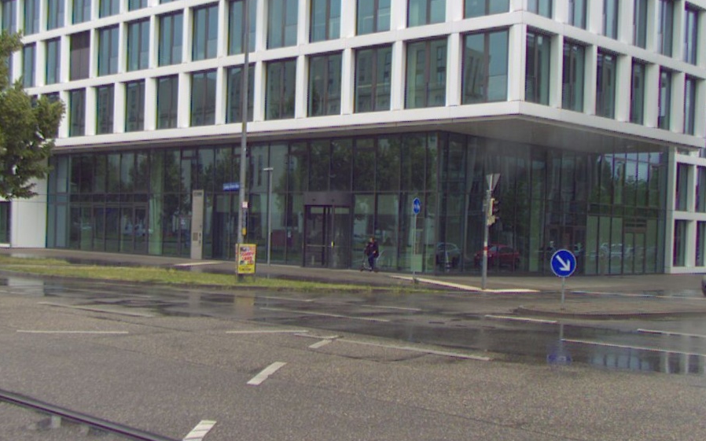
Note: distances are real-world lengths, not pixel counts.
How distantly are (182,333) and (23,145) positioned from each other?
2602 centimetres

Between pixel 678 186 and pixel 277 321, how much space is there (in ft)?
142

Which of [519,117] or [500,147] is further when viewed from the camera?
[500,147]

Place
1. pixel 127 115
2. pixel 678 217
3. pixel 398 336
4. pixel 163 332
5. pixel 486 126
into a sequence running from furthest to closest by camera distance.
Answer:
pixel 678 217
pixel 127 115
pixel 486 126
pixel 398 336
pixel 163 332

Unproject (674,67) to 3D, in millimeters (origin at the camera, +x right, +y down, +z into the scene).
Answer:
(15452, -7180, 41126)

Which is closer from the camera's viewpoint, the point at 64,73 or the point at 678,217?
the point at 64,73

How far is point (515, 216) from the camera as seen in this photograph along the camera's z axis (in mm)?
71176

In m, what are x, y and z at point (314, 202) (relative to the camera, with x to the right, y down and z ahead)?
(-2.01, -0.84, 38.95)

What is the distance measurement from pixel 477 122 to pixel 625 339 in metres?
21.8

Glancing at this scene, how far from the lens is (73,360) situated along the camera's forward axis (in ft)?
26.5

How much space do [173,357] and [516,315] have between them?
970 centimetres

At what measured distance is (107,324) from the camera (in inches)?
453

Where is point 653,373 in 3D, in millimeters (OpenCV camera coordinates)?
(3582, 1792, 10070)

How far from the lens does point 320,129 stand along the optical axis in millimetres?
37102

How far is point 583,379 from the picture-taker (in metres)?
9.18

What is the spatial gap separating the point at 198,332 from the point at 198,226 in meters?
32.5

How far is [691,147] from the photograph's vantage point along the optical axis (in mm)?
43315

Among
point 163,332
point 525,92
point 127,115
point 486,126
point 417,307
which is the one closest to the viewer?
point 163,332

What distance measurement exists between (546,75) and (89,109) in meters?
26.8

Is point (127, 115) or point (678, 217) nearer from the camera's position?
point (127, 115)

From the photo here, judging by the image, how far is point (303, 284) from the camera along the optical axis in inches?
942

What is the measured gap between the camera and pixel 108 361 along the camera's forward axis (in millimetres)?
8072

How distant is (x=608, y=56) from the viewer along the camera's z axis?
121 feet
